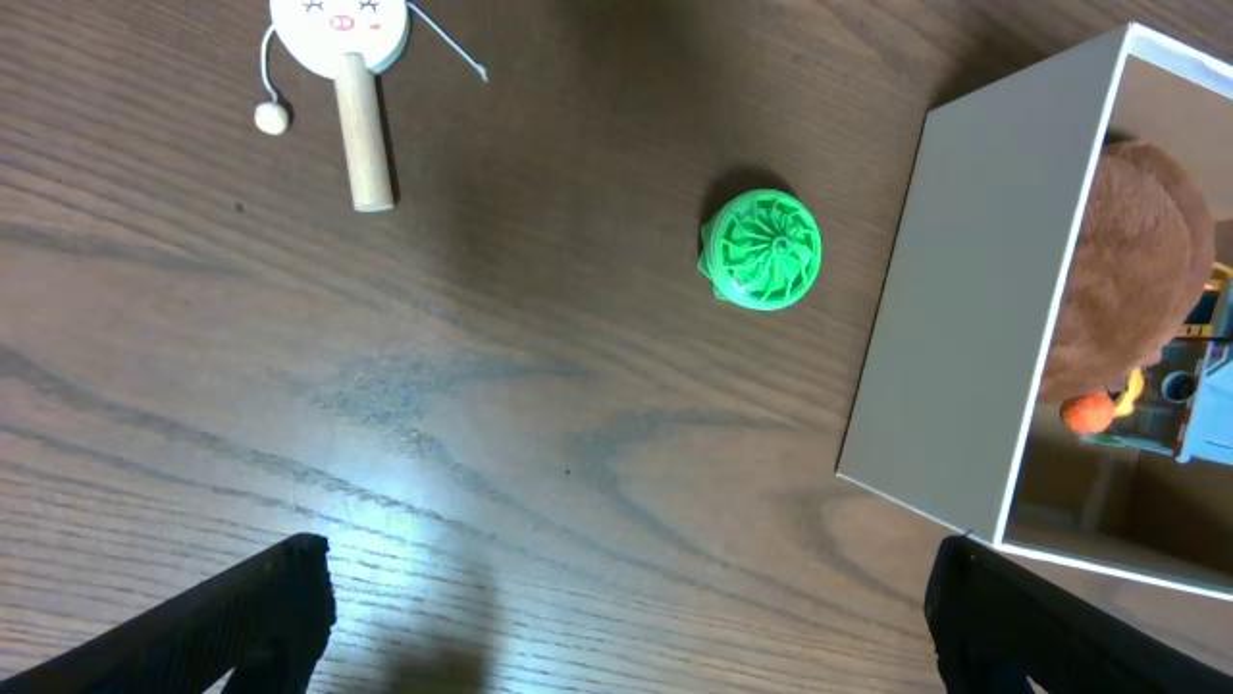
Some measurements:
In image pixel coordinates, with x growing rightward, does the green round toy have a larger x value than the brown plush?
No.
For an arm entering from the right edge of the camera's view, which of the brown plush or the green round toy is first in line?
The brown plush.
